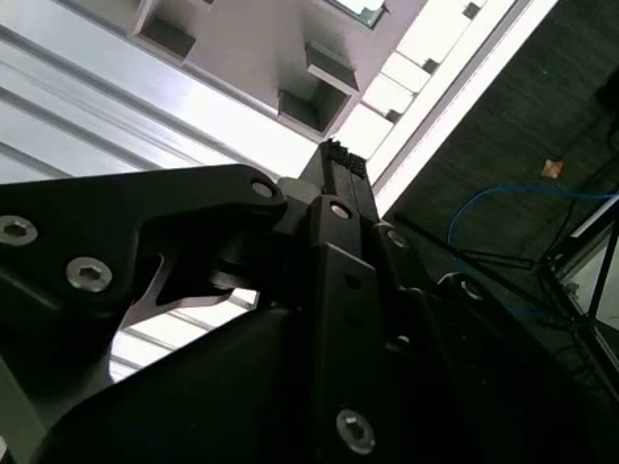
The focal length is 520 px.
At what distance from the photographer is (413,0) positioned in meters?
0.299

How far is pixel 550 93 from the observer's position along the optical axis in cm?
116.9

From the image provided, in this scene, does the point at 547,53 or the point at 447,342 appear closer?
the point at 447,342

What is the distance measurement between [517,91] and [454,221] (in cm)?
35.9

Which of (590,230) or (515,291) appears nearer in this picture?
(590,230)

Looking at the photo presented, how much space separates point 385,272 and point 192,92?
25.5cm

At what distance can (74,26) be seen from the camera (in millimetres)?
309

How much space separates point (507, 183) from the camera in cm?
129.8

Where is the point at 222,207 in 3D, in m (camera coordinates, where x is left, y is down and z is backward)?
(0.018, -0.005, -0.105)

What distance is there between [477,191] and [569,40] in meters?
0.393

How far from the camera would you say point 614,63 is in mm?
1129

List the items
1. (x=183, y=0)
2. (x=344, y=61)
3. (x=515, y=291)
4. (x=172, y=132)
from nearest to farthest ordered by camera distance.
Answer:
1. (x=183, y=0)
2. (x=344, y=61)
3. (x=172, y=132)
4. (x=515, y=291)

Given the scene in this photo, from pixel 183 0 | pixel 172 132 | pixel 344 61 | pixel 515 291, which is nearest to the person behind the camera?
pixel 183 0

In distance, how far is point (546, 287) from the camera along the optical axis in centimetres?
127.0

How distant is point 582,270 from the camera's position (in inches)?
50.64

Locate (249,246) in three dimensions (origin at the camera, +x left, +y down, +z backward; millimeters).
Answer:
(13, 3, -115)

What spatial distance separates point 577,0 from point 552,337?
3.258ft

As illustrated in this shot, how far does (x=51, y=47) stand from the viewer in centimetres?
31.6

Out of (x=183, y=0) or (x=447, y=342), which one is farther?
(x=183, y=0)

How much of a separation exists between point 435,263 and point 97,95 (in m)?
1.217

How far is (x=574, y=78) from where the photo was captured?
3.766ft

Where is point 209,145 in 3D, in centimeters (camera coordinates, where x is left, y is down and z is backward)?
(6.9, -6.0, -35.7)
